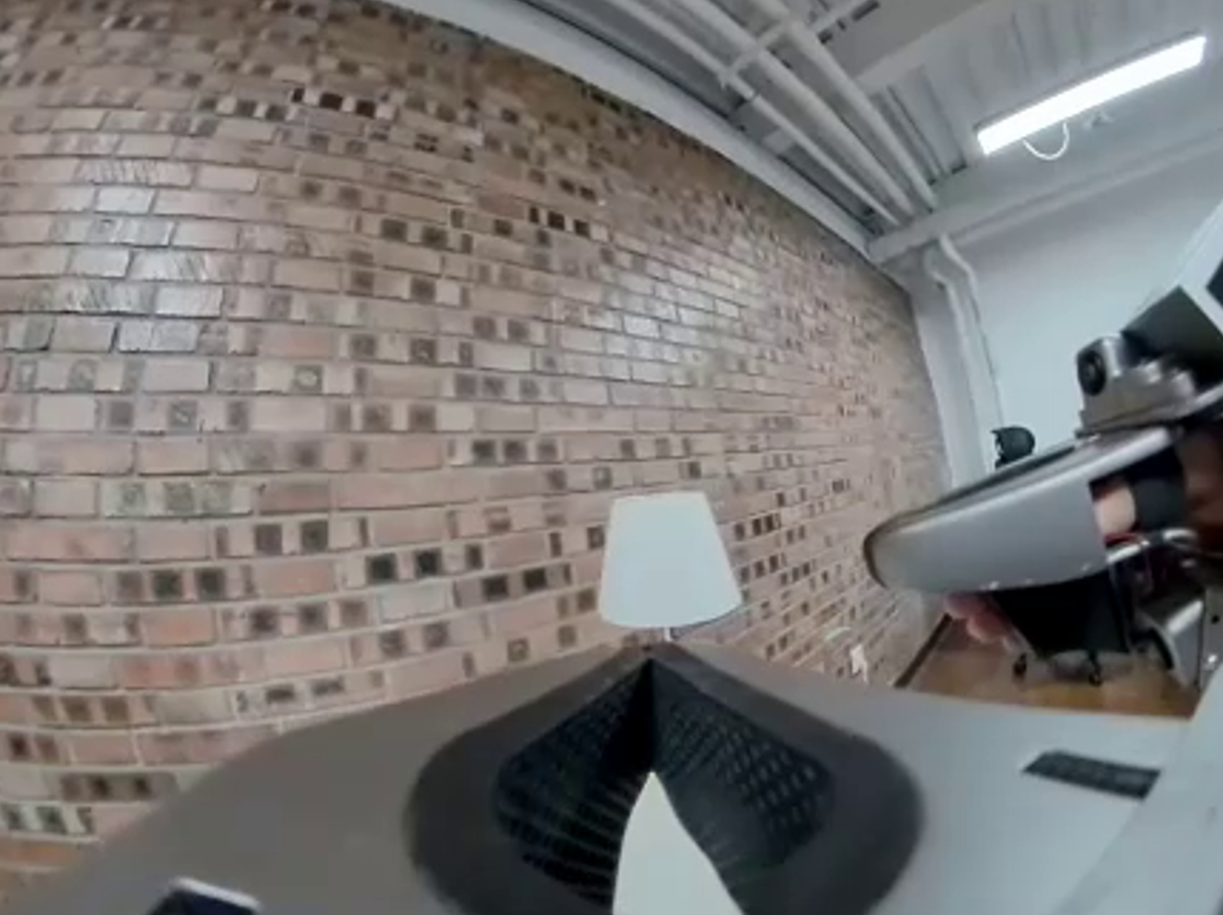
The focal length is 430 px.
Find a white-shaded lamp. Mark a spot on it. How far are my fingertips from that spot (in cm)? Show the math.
Where the fingertips would meet: at (651, 631), depth ≈ 11.0 cm
White-shaded lamp: at (665, 565), depth ≈ 54.0 cm
Forward = object depth - fingertip depth = 54.0 - 11.0 = 43.0 cm
Right of the fingertips ≈ 4.8 cm
Down from the fingertips ≈ 11.8 cm
Straight-line distance = sqrt(forward^2 + right^2 + down^2) = sqrt(43.0^2 + 4.8^2 + 11.8^2) = 44.8 cm
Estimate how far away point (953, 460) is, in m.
2.63
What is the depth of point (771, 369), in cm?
133.2
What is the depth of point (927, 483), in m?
2.27
